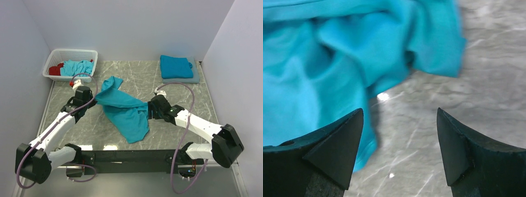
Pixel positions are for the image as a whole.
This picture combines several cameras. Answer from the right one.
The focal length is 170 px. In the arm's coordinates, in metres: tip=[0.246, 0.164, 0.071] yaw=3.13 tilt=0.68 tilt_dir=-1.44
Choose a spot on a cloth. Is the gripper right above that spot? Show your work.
Cloth: pixel (328, 54)
Where the gripper would land: (407, 96)
Error right in the image ≈ -0.086 m
Error up in the image ≈ 0.051 m
Image right, in the arm's axes = (cos(yaw), sin(yaw)) = (cos(3.13), sin(3.13)) = (-1.000, 0.012)
Image up, in the arm's axes = (-sin(yaw), cos(yaw)) = (-0.012, -1.000)
Move = error right × image right + error up × image up = -0.086 × (-1.000, 0.012) + 0.051 × (-0.012, -1.000) = (0.085, -0.052) m
New position = tip + move = (0.246, 0.164) + (0.085, -0.052) = (0.331, 0.112) m
Length of the move = √(0.085² + (-0.052)²) = 0.100 m
Lined up (within 0.02 m)? 0.100 ≥ 0.02, so no
